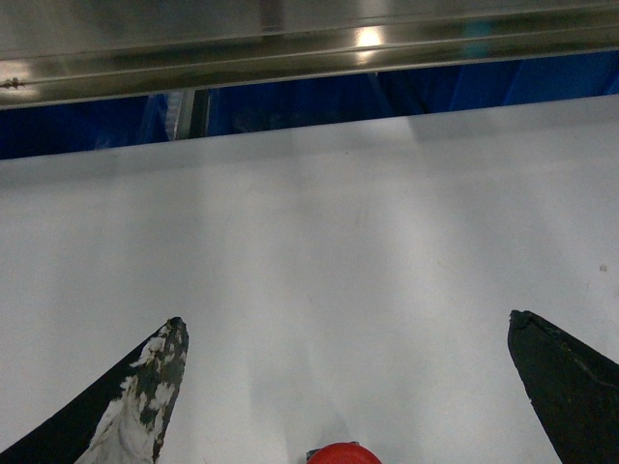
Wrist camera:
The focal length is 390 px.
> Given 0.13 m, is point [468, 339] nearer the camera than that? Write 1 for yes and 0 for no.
0
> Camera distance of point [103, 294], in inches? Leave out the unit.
10.4
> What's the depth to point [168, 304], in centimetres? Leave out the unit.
25.9
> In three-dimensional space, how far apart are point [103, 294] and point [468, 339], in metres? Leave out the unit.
0.243
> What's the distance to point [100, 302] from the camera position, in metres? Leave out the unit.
0.260
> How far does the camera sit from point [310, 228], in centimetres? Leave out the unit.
28.9
